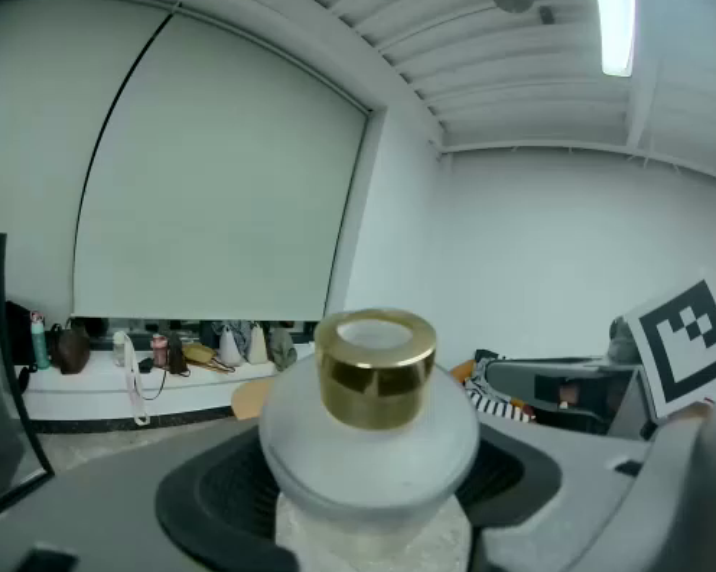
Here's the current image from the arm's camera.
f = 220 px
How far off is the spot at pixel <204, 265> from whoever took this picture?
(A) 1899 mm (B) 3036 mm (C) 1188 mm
C
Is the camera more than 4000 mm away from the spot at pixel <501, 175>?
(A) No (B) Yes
A
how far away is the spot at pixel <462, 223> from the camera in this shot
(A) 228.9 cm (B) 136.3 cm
A
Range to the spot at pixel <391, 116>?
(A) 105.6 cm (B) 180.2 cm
B
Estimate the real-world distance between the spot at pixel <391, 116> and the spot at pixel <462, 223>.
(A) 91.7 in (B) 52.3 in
B
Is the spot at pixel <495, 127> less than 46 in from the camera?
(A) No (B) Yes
A
